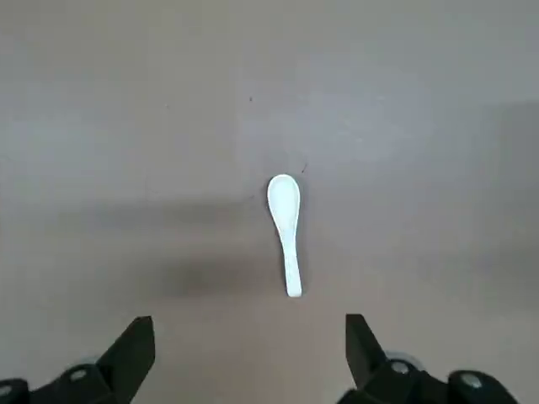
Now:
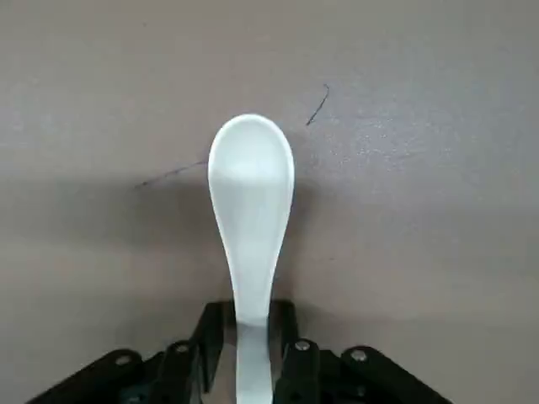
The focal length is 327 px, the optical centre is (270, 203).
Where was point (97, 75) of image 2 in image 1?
[216, 162]
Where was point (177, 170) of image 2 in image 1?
[252, 196]
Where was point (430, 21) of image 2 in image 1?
[344, 128]
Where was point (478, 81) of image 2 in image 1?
[365, 149]
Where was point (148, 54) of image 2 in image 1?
[236, 152]
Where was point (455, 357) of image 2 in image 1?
[370, 258]
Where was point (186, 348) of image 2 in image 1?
on the gripper
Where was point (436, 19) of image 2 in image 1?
[346, 128]
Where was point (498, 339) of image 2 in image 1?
[386, 248]
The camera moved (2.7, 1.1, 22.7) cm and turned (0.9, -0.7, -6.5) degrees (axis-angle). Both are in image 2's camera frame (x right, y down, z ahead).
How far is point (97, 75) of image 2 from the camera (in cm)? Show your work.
Match in image 1: (216, 162)
Lens distortion: small
Without the rotation = (216, 162) rotated by (-0.9, 0.7, 6.5) degrees = (225, 162)
Parallax in x = 225 - 97 = 128 px
Pixels from centre = 225 - 270 = -45 px
Depth = (focal length × move right - pixels from centre × move ahead) / parallax = (327 × 2.7 - (-45) × 22.7) / 128 = (882.9 - (-1021.5)) / 128 = 1904.4 / 128 = 14.9 cm
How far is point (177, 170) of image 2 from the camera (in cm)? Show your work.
Match in image 1: (252, 196)
Lens distortion: small
Without the rotation = (252, 196) rotated by (-0.9, 0.7, 6.5) degrees = (257, 199)
Parallax in x = 257 - 177 = 80 px
Pixels from centre = 257 - 270 = -13 px
Depth = (focal length × move right - pixels from centre × move ahead) / parallax = (327 × 2.7 - (-13) × 22.7) / 80 = (882.9 - (-295.1)) / 80 = 1178 / 80 = 14.7 cm
